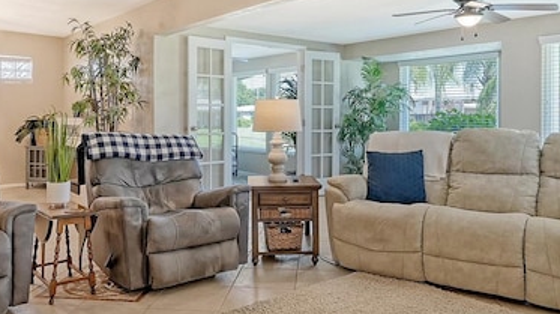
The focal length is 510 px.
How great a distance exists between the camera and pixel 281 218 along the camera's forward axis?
3.88 meters

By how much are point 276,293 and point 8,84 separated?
19.1ft

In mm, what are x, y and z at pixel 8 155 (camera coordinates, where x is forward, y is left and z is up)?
(7265, 3928, 28)

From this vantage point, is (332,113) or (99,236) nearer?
(99,236)

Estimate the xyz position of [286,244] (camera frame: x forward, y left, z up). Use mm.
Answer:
(3918, -45, -657)

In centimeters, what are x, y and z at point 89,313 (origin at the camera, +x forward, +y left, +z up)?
(294, 109, -88)

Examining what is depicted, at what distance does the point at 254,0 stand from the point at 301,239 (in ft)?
6.23

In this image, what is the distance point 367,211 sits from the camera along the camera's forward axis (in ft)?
11.9

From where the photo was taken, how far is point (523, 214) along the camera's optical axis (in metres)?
3.39

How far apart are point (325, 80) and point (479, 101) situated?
2.06 m

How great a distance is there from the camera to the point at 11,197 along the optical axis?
662 centimetres

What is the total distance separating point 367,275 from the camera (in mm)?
3581

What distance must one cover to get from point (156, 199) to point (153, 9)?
246 centimetres

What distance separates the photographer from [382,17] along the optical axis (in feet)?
18.1

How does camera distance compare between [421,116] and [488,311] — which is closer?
[488,311]

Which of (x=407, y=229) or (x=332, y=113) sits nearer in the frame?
(x=407, y=229)

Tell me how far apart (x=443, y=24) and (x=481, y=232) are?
348 cm

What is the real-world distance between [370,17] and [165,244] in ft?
11.7

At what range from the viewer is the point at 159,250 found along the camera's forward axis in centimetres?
319

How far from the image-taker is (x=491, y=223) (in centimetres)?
320

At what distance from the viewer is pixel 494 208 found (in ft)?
12.0

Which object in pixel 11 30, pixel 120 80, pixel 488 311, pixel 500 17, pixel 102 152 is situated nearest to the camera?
pixel 488 311

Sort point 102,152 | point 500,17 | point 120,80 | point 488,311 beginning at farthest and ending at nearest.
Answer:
1. point 120,80
2. point 500,17
3. point 102,152
4. point 488,311
